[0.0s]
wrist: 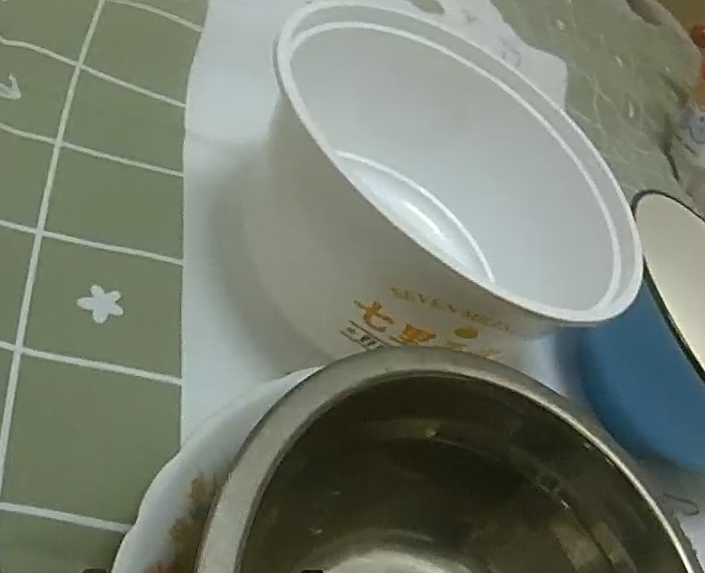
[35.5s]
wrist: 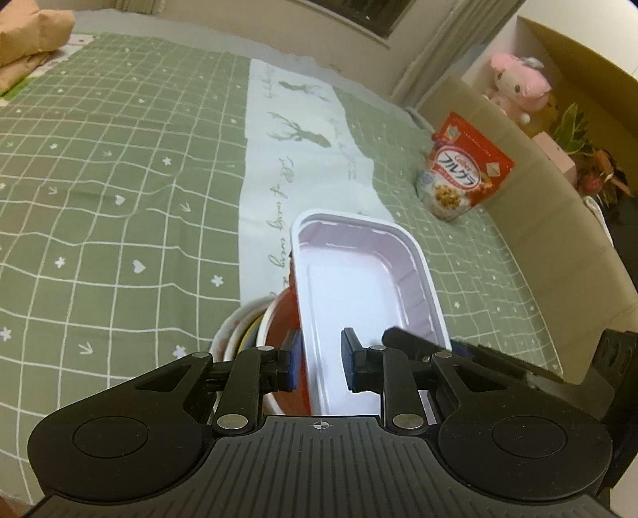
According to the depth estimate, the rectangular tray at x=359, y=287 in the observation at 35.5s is 0.227 meters from the camera.
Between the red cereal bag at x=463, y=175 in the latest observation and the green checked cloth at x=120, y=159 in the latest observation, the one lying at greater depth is the red cereal bag.
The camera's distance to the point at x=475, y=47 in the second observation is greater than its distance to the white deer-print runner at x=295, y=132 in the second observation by 0.874 meters.
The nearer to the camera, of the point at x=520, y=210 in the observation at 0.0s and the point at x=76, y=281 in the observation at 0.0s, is the point at x=76, y=281 in the observation at 0.0s.
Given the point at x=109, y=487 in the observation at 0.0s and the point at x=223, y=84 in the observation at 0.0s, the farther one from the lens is the point at x=223, y=84 in the observation at 0.0s.
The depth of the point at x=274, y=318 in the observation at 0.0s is 0.249 meters.
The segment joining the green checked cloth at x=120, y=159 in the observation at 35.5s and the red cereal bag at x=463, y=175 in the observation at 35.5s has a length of 0.739 meters.
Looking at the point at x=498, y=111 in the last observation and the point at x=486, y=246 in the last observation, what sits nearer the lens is the point at x=486, y=246 in the last observation.
